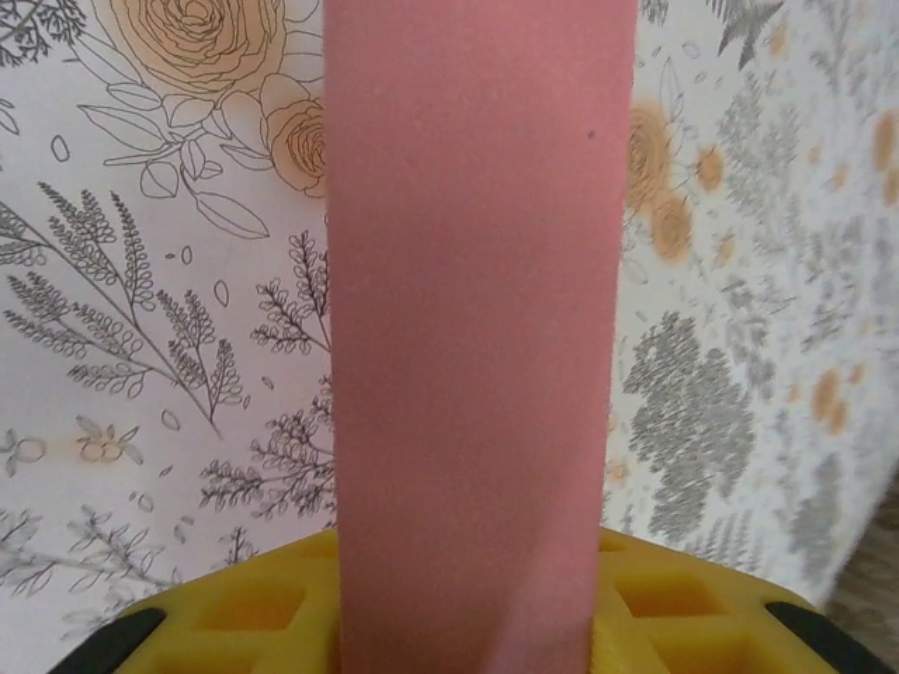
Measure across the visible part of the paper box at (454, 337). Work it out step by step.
True size ≈ 2.9 cm
Opposite edges: (333, 337), (611, 337)
Size in the image = 611 − 333 = 278 px
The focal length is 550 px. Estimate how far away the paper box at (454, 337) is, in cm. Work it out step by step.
Distance = focal length × true size ÷ size in the image = 550 × 2.9 ÷ 278 = 5.7 cm
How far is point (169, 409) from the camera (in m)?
0.146
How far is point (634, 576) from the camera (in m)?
0.071
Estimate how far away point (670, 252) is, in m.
0.259
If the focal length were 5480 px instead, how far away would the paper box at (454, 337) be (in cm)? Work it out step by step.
Distance = focal length × true size ÷ size in the image = 5480 × 2.9 ÷ 278 = 57.2 cm
